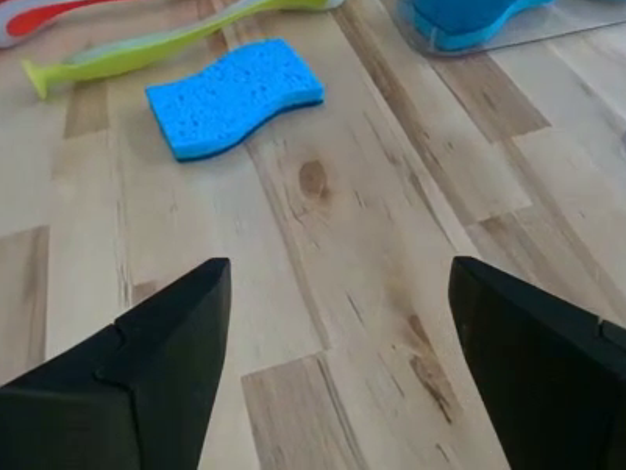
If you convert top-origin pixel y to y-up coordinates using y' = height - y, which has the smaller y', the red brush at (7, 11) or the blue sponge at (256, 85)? the blue sponge
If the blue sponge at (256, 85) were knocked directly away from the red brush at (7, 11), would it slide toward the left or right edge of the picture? right
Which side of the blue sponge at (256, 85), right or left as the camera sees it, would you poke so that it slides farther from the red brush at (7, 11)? left
